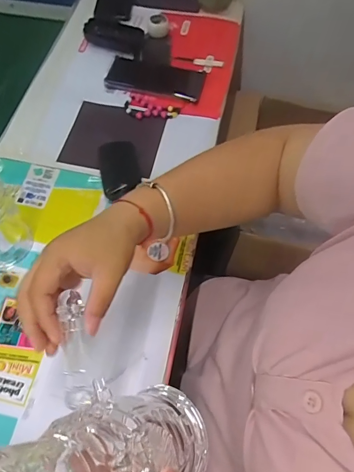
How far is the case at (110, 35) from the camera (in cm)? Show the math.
Edges: (84, 25), (143, 46)
True size ≈ 11.7 cm
Apparent size = √((143 - 84)² + (46 - 25)²) = 63 px
Focal length ≈ 360 px
Distance = focal length × true size / apparent size = 360 × 11.7 / 63 = 66.9 cm
